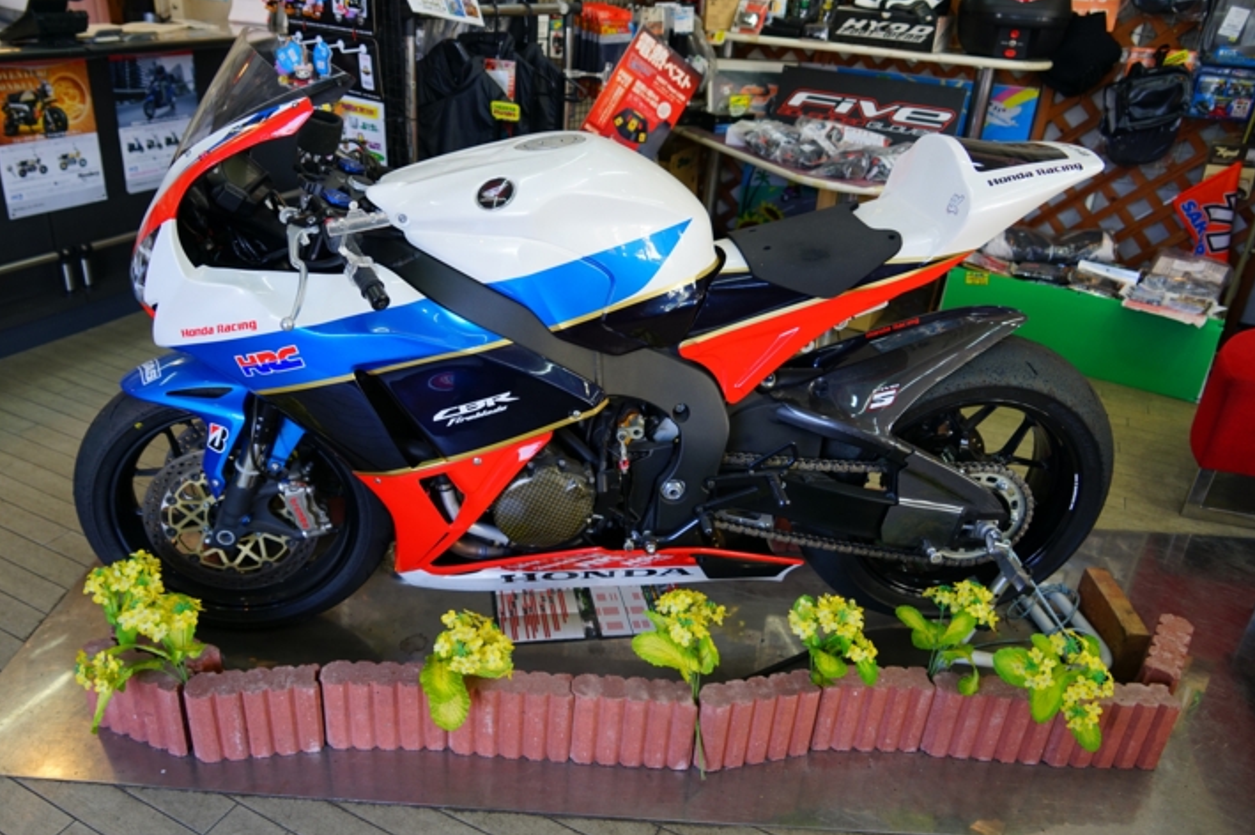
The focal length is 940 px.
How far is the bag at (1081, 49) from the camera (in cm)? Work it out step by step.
Opposite edges: (1104, 13), (1063, 94)
Real span ≈ 34.0 cm
Span in pixels = √((1104 − 1063)² + (94 − 13)²) = 91 px
Distance from the camera = focal length × real span ÷ span in pixels = 940 × 34.0 ÷ 91 = 351.2 cm
